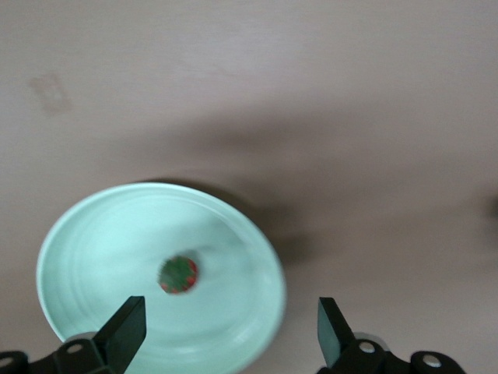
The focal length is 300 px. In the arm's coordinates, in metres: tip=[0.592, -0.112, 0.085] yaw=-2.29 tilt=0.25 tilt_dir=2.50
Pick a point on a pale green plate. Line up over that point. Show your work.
Pale green plate: at (86, 234)
Where the gripper would land: (236, 234)
Gap right in the picture ≈ -0.118 m
Gap up in the picture ≈ 0.003 m
Picture right, in the arm's axes = (cos(yaw), sin(yaw)) = (cos(-2.29), sin(-2.29)) = (-0.659, -0.752)
Picture up, in the arm's axes = (-sin(yaw), cos(yaw)) = (0.752, -0.659)
Move = gap right × picture right + gap up × picture up = -0.118 × (-0.659, -0.752) + 0.003 × (0.752, -0.659) = (0.080, 0.087) m
New position = tip + move = (0.592, -0.112) + (0.080, 0.087) = (0.672, -0.025) m
Distance to move = √(0.080² + 0.087²) = 0.118 m
Lined up before the move (within 0.02 m)? 0.118 ≥ 0.02, so no
